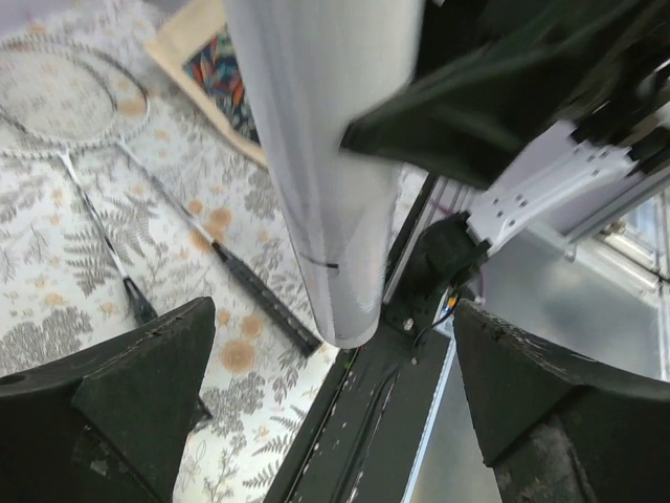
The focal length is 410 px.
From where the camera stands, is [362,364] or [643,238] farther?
[643,238]

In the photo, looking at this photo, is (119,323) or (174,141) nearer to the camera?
(119,323)

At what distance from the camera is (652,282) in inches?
33.14

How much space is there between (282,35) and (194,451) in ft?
1.442

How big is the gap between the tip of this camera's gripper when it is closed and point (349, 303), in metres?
0.146

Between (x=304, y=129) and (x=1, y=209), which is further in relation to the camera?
(x=1, y=209)

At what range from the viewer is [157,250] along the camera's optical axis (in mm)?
536

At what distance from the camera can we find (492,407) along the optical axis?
0.110m

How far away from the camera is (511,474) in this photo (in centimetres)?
9.9

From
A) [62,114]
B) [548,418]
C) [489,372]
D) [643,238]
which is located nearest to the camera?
[548,418]

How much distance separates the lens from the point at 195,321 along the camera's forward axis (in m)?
0.130

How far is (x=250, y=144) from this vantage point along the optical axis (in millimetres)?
652

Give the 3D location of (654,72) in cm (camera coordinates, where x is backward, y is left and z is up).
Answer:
(-26.3, -20.7, 11.9)

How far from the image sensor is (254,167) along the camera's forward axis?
0.661 m

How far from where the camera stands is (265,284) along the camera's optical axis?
56.1 cm

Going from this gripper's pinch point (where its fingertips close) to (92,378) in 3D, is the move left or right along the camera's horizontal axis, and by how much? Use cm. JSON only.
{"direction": "left", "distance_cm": 4.4}

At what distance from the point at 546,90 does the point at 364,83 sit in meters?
0.075

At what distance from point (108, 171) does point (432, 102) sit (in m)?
0.558

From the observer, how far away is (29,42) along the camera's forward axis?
25.34 inches

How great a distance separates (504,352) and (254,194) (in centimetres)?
56.9

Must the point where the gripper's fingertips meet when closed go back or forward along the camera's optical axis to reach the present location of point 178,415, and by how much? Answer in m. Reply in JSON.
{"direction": "back", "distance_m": 0.033}

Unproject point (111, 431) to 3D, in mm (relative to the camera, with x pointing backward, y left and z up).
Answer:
(-82, 46, -36)

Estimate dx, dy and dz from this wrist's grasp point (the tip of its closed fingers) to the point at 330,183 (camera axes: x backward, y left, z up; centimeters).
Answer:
(-2.2, 0.1, 4.9)

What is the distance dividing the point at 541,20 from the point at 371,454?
474mm

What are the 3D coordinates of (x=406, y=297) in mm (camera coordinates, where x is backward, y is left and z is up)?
(-613, -105, -63)

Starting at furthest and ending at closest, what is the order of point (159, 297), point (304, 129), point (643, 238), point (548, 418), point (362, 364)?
point (643, 238)
point (362, 364)
point (159, 297)
point (304, 129)
point (548, 418)

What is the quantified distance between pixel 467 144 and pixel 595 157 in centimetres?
39.3
